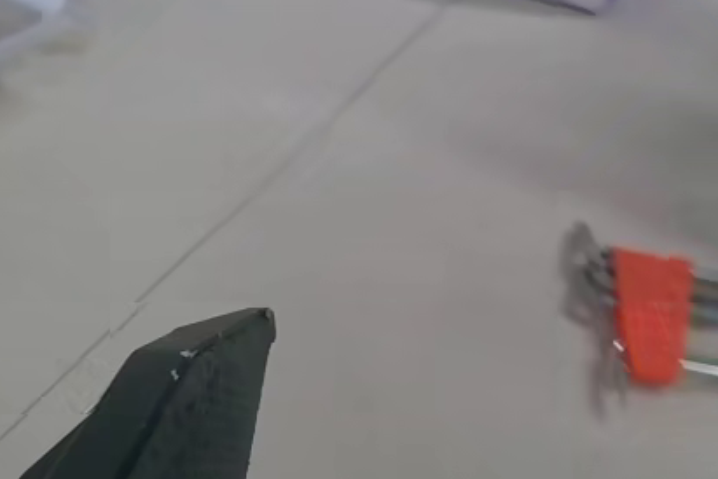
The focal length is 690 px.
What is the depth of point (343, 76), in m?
0.313
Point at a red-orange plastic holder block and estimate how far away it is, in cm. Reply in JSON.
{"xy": [652, 284], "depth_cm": 22.9}
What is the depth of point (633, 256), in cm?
23.6
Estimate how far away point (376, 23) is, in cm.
34.0
